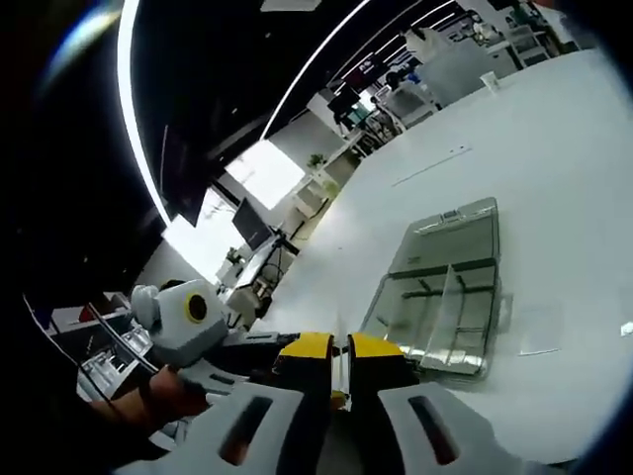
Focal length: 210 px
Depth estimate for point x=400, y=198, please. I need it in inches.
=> 20.9 in
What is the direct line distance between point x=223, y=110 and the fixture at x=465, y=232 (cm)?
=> 402.4 cm
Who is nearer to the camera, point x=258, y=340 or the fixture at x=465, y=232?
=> point x=258, y=340
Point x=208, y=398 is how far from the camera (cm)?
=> 9.0 cm
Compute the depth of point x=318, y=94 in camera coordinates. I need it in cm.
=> 487.1 cm
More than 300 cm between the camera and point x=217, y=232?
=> yes
